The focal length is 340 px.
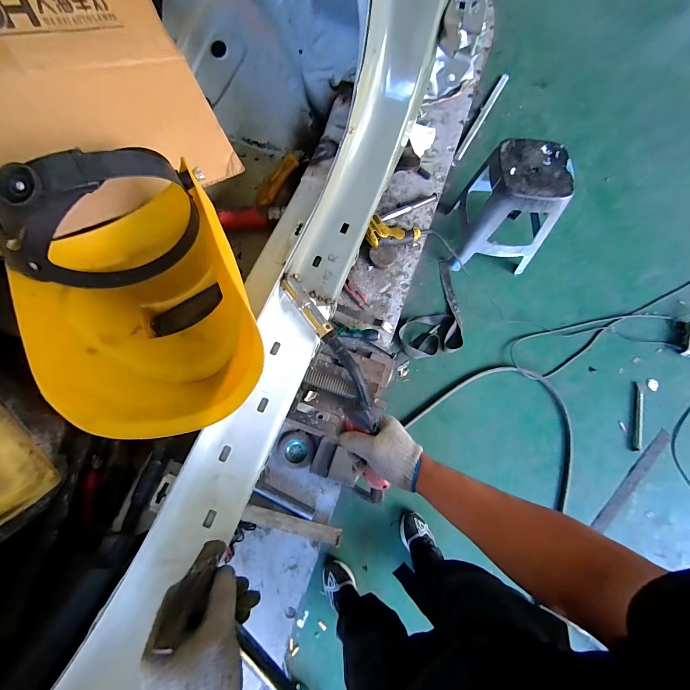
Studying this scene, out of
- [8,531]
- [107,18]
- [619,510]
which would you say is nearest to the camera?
[8,531]

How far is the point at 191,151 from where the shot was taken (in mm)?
516

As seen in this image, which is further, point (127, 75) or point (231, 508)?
point (127, 75)

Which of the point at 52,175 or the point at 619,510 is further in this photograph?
the point at 619,510

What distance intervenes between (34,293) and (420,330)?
1.377 m

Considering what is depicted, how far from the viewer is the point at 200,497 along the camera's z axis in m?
0.408

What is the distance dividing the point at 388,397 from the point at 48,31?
1.284 m

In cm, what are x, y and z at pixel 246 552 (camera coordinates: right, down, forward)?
(-23.1, 48.5, 79.3)

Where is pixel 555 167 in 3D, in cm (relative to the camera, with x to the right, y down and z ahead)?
(80.7, -67.8, 129.6)

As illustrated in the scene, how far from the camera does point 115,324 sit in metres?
0.449

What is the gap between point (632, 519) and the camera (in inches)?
52.93

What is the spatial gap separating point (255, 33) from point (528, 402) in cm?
153.7

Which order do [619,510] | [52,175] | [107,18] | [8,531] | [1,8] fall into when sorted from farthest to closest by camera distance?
[619,510], [107,18], [1,8], [8,531], [52,175]

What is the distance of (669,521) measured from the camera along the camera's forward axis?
1.364 metres

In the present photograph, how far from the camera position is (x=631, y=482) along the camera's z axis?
139.4 centimetres

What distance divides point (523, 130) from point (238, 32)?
1.949 meters

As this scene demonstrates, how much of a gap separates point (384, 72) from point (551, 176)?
1103 millimetres

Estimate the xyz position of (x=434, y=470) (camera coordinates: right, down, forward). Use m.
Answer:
(0.124, 0.173, 0.469)

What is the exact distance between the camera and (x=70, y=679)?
305mm

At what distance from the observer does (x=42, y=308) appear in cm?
38.1

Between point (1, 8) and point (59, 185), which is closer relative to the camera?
point (59, 185)

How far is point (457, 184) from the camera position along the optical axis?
6.003 ft

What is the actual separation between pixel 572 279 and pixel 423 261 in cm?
70.9
